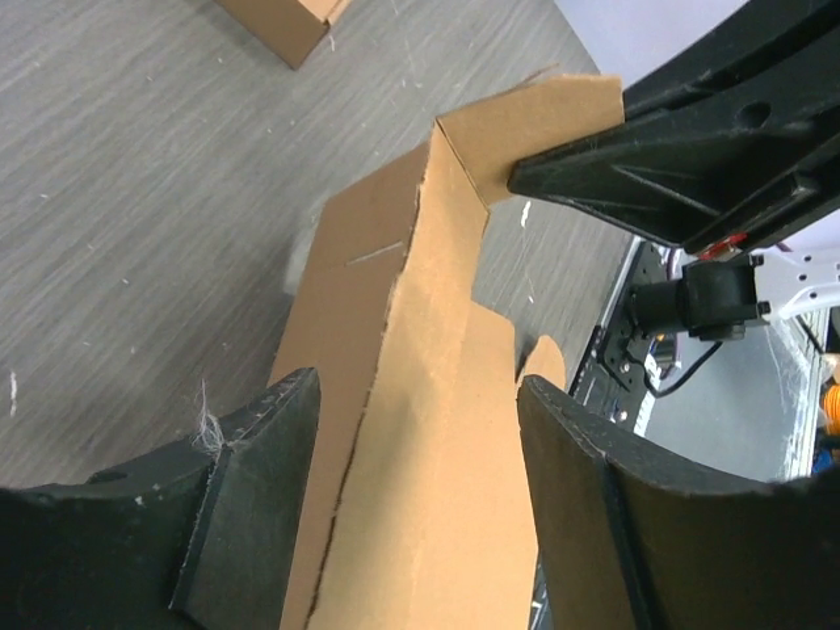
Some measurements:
**Question:** How far do I shift left or right to line up with the small brown cardboard box seen at (290, 26)? Reply in plain English.
**Answer:** From here, 9.2 centimetres to the left.

**Question:** Determine if the end effector, advanced 20 centimetres along its pointing direction, would still be short of the small brown cardboard box seen at (290, 26).
**Answer:** Yep

